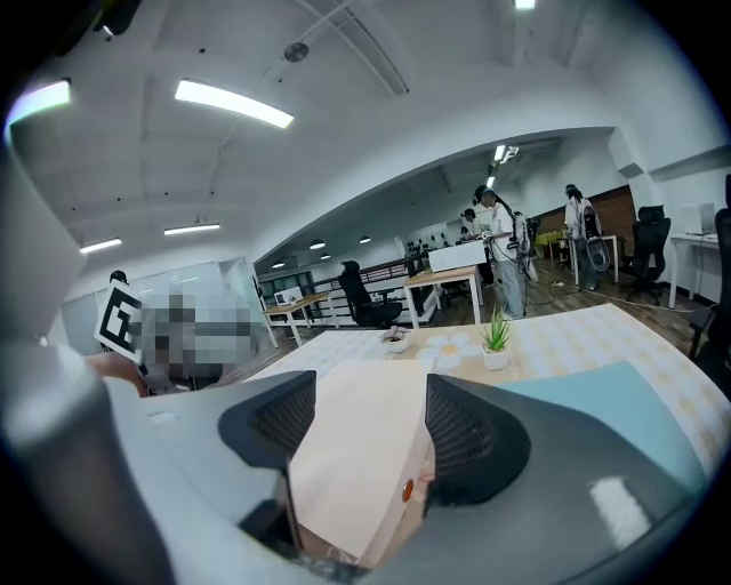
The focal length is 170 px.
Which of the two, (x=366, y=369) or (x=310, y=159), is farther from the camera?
(x=310, y=159)

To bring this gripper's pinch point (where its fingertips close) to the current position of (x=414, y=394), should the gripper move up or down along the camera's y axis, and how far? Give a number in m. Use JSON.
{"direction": "down", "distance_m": 0.111}

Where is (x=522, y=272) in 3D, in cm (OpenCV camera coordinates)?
(171.5, -19.4, 153.0)

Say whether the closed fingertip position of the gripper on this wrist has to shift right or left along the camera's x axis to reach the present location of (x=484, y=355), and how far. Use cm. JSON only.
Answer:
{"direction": "right", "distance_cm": 25.2}

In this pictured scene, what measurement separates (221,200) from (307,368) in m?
4.78

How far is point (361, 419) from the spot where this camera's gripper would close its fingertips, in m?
0.17

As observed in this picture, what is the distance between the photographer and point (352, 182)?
2.37 meters

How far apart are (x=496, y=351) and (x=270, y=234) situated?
15.115 ft

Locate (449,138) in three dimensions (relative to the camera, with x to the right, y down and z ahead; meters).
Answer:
(0.982, -1.827, 1.564)

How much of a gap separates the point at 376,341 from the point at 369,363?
0.841 ft

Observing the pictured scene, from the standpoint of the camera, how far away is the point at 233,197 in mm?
3164

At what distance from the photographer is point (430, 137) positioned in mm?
1667

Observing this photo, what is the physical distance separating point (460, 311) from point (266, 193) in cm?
472.0

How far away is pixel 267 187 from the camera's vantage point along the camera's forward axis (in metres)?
3.35

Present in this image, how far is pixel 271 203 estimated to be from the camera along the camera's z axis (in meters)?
3.43

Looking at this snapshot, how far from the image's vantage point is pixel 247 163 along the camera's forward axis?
2.41 metres

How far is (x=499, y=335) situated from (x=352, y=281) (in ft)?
6.33

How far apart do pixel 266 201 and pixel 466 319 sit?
4704mm

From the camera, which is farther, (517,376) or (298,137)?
(298,137)

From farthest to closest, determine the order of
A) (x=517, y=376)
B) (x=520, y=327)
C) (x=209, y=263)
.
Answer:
(x=209, y=263), (x=520, y=327), (x=517, y=376)

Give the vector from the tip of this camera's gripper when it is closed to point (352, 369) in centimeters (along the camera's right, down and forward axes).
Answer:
(-2.8, 12.4, 25.4)

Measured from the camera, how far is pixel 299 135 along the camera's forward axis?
223.2cm

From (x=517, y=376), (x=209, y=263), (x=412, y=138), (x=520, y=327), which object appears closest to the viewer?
(x=517, y=376)

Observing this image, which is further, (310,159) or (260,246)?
(260,246)

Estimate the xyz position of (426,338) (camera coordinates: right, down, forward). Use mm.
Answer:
(189, 158, 529)

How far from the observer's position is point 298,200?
9.807 ft

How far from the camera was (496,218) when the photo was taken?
156.9cm
